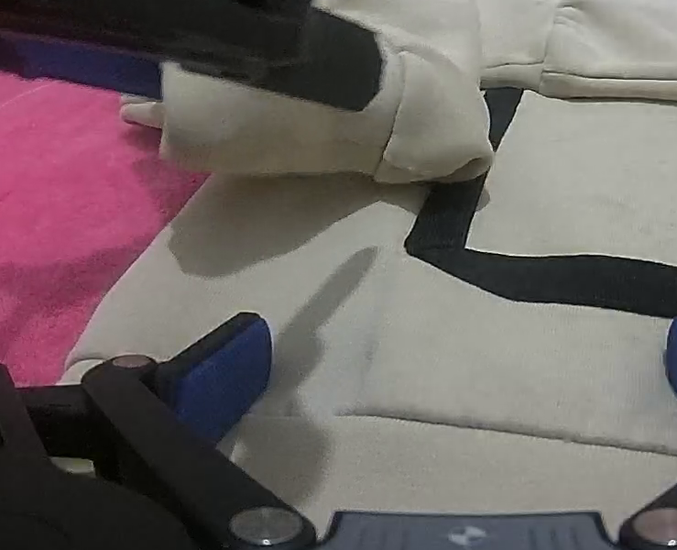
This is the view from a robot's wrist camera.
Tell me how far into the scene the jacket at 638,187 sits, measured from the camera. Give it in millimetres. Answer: 190 mm
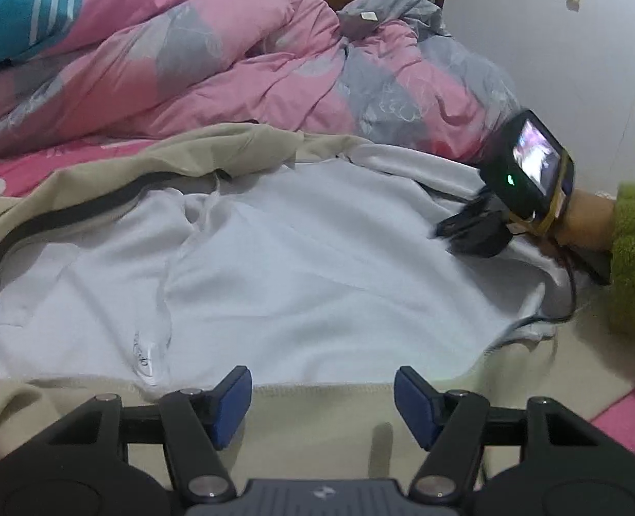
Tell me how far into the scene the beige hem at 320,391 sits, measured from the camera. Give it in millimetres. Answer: 192 mm
